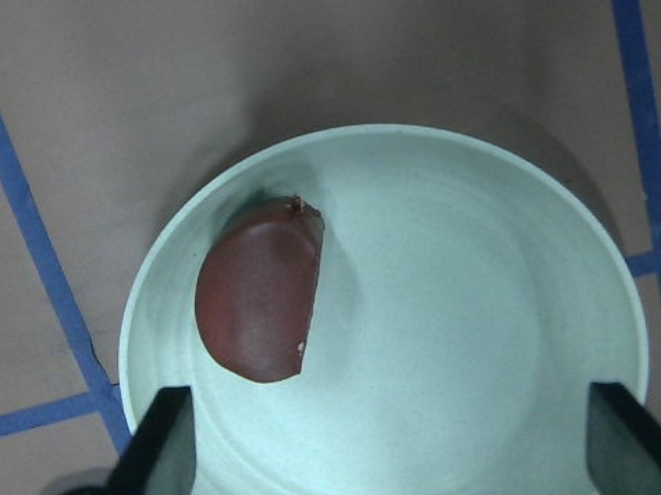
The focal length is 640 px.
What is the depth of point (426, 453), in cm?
27.6
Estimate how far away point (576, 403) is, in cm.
26.1
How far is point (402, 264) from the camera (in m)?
0.256
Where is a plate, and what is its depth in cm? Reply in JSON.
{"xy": [476, 299], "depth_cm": 25.9}
